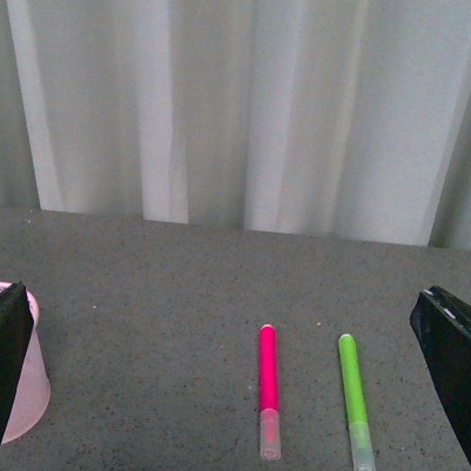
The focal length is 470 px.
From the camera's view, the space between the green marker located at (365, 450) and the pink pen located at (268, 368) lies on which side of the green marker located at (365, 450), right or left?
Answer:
Left
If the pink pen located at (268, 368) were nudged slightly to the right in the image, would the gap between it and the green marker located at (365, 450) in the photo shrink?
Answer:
Yes
